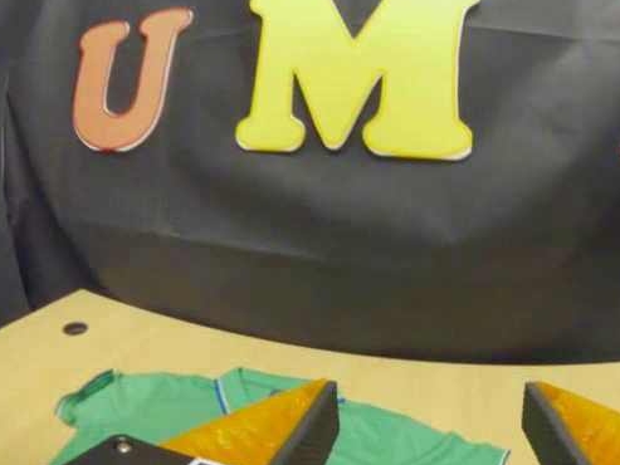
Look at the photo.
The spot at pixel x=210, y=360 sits 0.615 m from the camera.
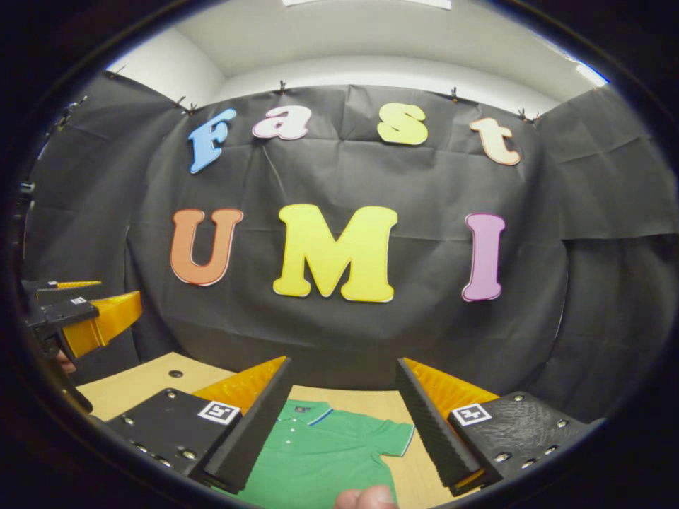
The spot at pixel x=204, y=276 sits 0.679 m from the camera.
